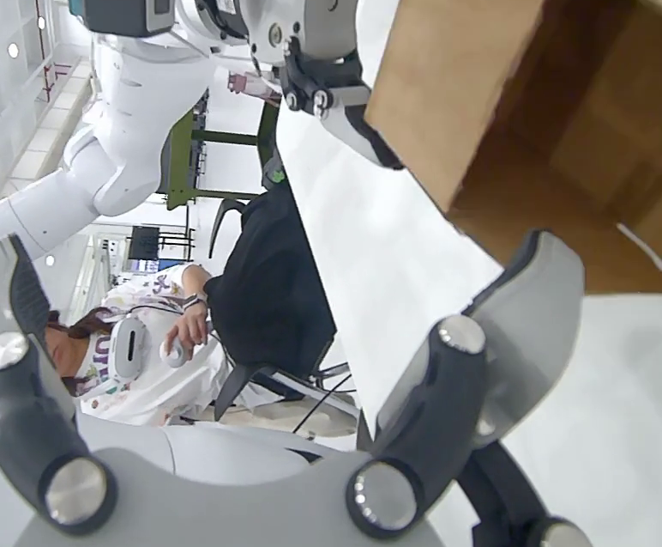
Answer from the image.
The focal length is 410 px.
Query: quick check: pixel (x=63, y=29) or pixel (x=393, y=277) closer to cam?
Result: pixel (x=393, y=277)
Query: quick check: pixel (x=224, y=522) or pixel (x=405, y=14) closer to cam?
Result: pixel (x=224, y=522)
Query: quick check: pixel (x=466, y=168) or pixel (x=450, y=252) closer to cam?
Result: pixel (x=466, y=168)
Query: Calculate the distance from pixel (x=466, y=168) to pixel (x=393, y=277). Measure in inches. Leave out the unit.
Result: 8.3
Query: Where along the depth axis is pixel (x=388, y=214), counting from the camera, in inches? Leave out the unit.
Result: 13.8
Query: how far pixel (x=388, y=214) from pixel (x=224, y=522)
Measure in inches. Leave out the unit.
Result: 12.2
